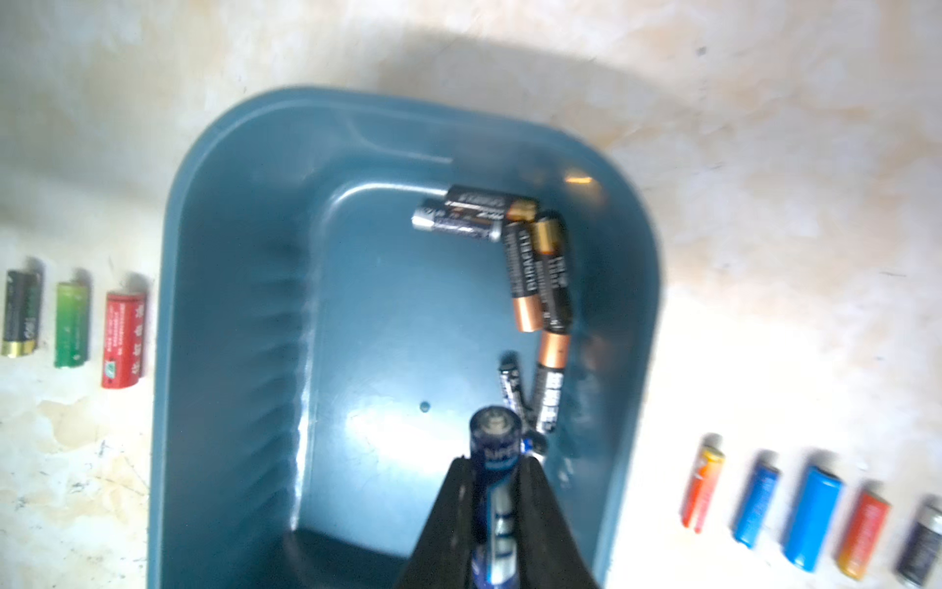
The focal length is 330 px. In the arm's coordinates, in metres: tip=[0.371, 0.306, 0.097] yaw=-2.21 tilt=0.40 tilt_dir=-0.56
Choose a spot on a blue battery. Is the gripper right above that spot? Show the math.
Blue battery: pixel (493, 441)
Going straight down, the gripper lands at: (481, 478)
Error right in the image ≈ 0.003 m
Error up in the image ≈ 0.019 m
Image right, in the arm's axes = (cos(yaw), sin(yaw)) = (cos(-2.21), sin(-2.21)) = (-0.597, -0.803)
Image up, in the arm's axes = (-sin(yaw), cos(yaw)) = (0.803, -0.597)
Move = error right · image right + error up · image up = 0.003 · (-0.597, -0.803) + 0.019 · (0.803, -0.597) = (0.013, -0.014) m
Goal = tip + move = (0.371, 0.306) + (0.013, -0.014) = (0.384, 0.292) m
Length of the move = √(0.013² + (-0.014)²) = 0.019 m
Lined up (within 0.02 m)? 0.019 < 0.02, so yes
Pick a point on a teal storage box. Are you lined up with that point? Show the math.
Teal storage box: pixel (230, 316)
Going straight down, the gripper lands at: (481, 478)
Error right in the image ≈ -0.100 m
Error up in the image ≈ 0.038 m
Image right, in the arm's axes = (cos(yaw), sin(yaw)) = (cos(-2.21), sin(-2.21)) = (-0.597, -0.803)
Image up, in the arm's axes = (-sin(yaw), cos(yaw)) = (0.803, -0.597)
Move = error right · image right + error up · image up = -0.100 · (-0.597, -0.803) + 0.038 · (0.803, -0.597) = (0.090, 0.058) m
Goal = tip + move = (0.371, 0.306) + (0.090, 0.058) = (0.461, 0.364) m
Length of the move = √(0.090² + 0.058²) = 0.107 m
Lined up (within 0.02 m)? 0.107 ≥ 0.02, so no
